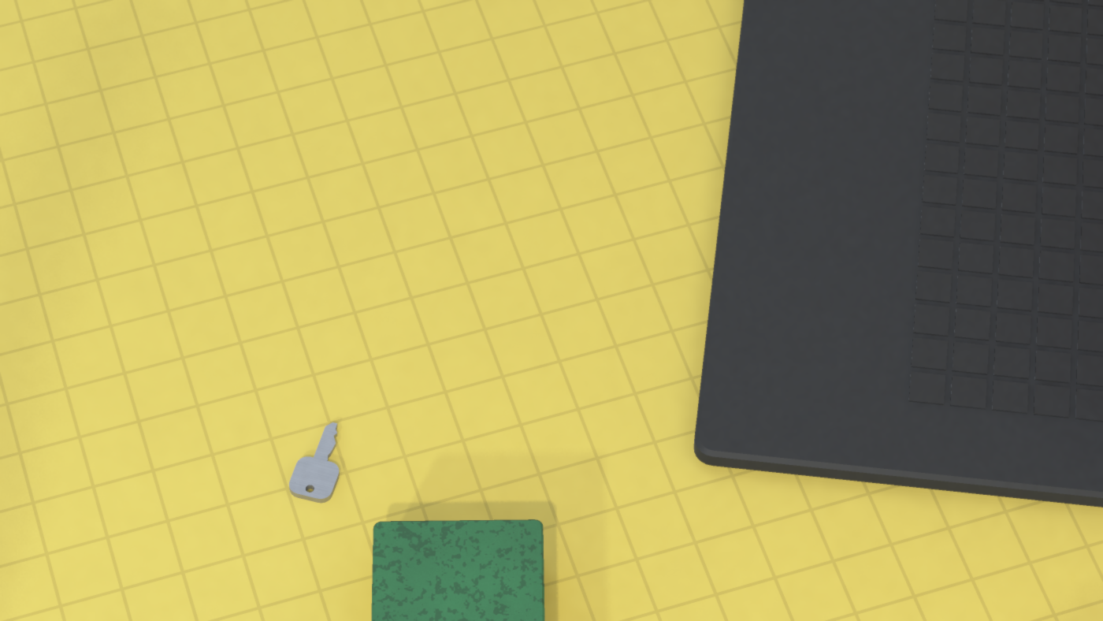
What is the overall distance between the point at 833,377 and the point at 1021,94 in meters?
0.194

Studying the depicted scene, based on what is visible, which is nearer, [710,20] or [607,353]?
[607,353]

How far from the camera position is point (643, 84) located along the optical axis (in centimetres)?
151.3

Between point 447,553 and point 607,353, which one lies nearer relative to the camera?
point 447,553

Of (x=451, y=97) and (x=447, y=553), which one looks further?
(x=451, y=97)

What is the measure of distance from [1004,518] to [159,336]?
400 millimetres

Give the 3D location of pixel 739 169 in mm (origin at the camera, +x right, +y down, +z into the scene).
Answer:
(91, -68, 1469)

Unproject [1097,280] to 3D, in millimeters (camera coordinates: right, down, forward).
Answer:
(257, -14, 1432)

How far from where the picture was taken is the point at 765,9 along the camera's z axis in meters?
1.525

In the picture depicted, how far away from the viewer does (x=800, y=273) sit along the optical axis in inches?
56.48

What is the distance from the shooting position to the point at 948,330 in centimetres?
141.5

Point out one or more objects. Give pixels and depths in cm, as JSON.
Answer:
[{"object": "key", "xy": [317, 470], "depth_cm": 138.2}]

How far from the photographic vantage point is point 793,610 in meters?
1.347

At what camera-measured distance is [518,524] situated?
1.330m

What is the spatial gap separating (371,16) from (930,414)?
0.360 meters

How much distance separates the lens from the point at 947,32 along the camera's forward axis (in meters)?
1.516

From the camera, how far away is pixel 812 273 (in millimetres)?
1434
